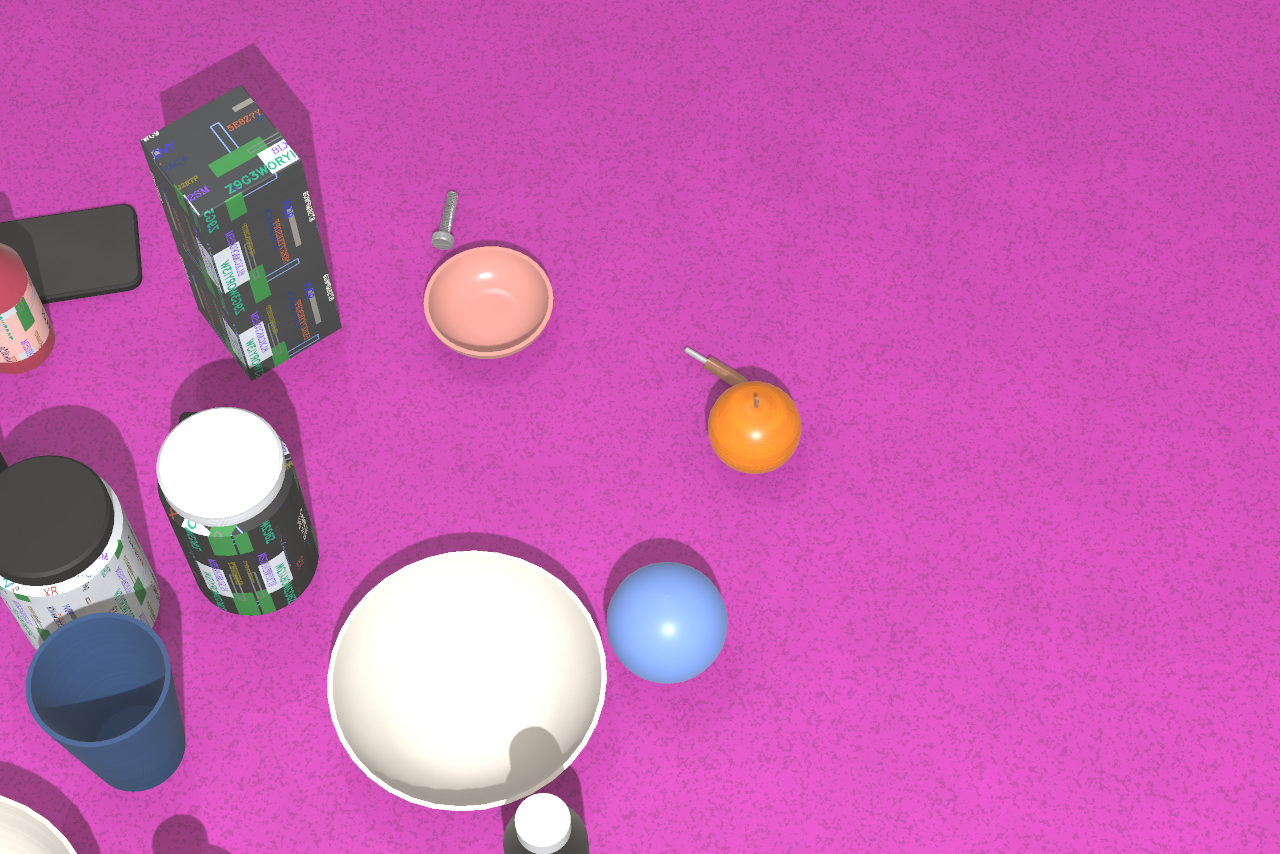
* **depth reading for the bolt located at <444, 234> (centimetres):** 146
* **depth reading for the bowl located at <467, 680> (centimetres):** 131
* **depth reading for the jar located at <68, 548> (centimetres):** 121
* **depth reading for the spot at pixel <801, 306> (centimetres):** 145
* **depth reading for the spot at pixel <438, 796> (centimetres):** 125
